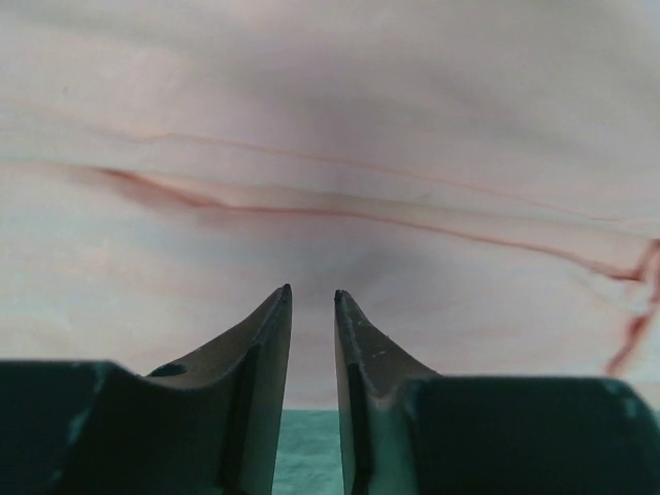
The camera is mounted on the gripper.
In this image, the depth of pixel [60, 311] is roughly 168 millimetres.
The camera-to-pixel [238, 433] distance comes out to 76 millimetres.
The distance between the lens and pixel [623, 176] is 194 millimetres.
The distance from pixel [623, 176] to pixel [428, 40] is 122 millimetres.
